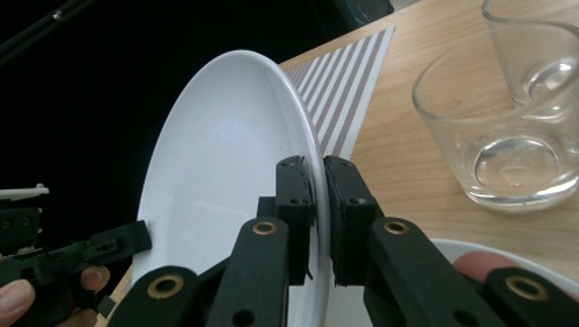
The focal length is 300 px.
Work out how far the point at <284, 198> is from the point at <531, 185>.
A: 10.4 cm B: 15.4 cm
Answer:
B
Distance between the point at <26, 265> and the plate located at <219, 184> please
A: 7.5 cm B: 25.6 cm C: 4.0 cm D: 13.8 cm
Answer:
D
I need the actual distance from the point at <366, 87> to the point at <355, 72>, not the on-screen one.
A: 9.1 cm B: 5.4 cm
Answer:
B
